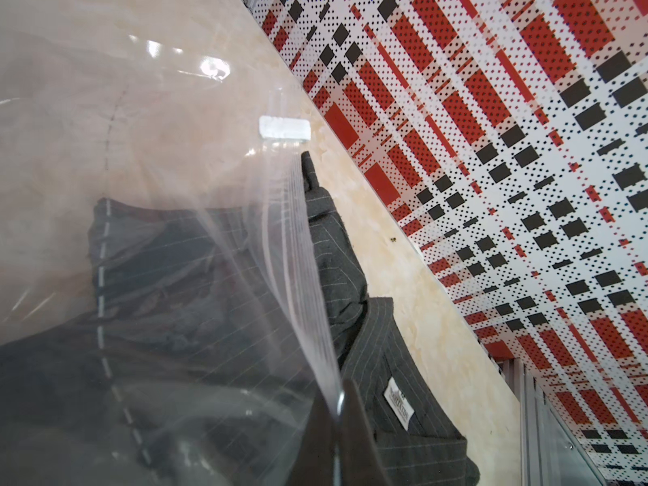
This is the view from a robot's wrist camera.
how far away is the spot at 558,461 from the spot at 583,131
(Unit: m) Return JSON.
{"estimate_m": 0.43}
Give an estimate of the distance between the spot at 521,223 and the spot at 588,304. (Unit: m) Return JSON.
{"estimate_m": 0.14}
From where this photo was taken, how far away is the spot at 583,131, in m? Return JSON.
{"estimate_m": 0.30}
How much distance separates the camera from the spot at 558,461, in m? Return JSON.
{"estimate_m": 0.39}
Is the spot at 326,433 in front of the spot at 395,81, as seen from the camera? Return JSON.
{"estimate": true}
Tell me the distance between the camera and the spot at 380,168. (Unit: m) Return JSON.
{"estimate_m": 0.45}
